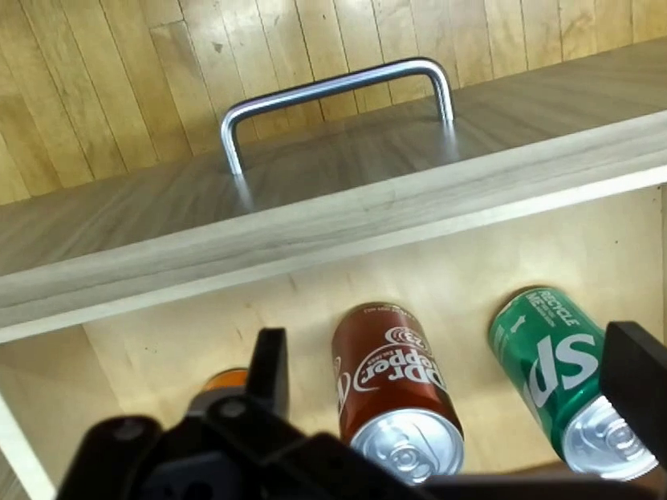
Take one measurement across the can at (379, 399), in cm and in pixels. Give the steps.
Physical size ≈ 5.3 cm
Opposite edges: (338, 415), (440, 376)
Size in pixels = √((440 − 338)² + (415 − 376)²) = 109 px
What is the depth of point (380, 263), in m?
0.338
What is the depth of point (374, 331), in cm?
31.6
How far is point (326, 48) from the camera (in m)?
0.941
